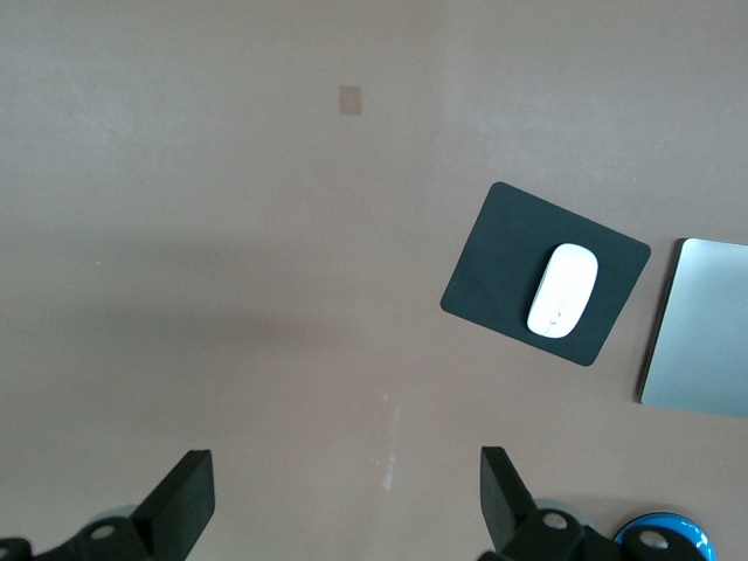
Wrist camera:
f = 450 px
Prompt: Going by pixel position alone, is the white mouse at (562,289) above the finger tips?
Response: yes

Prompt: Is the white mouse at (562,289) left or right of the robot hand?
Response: right

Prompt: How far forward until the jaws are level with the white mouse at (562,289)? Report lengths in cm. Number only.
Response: 35.3

